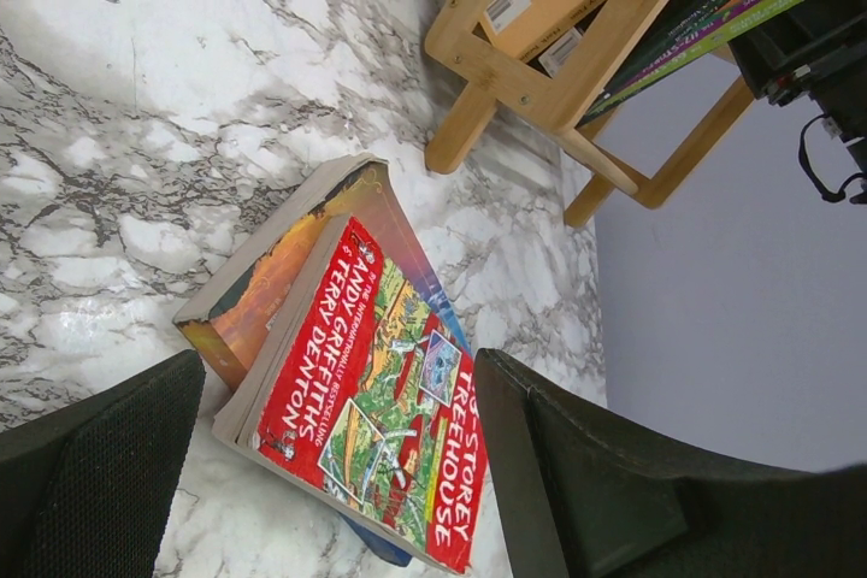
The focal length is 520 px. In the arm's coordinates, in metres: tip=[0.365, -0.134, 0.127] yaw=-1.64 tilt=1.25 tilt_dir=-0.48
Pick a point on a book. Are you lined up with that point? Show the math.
Book: pixel (348, 412)
Spot straight below the gripper: (133, 370)
Gap right in the picture ≈ 0.090 m
Gap up in the picture ≈ -0.019 m
Picture right, in the arm's axes = (cos(yaw), sin(yaw)) = (cos(-1.64), sin(-1.64)) = (-0.069, -0.998)
Picture up, in the arm's axes = (-sin(yaw), cos(yaw)) = (0.998, -0.069)
Move = gap right * picture right + gap up * picture up = 0.090 * (-0.069, -0.998) + (-0.019) * (0.998, -0.069) = (-0.025, -0.089) m
Goal = tip + move = (0.365, -0.134) + (-0.025, -0.089) = (0.340, -0.223) m
Distance to move = sqrt((-0.025)^2 + (-0.089)^2) = 0.092 m
Lined up (within 0.02 m)? 0.092 >= 0.02, so no
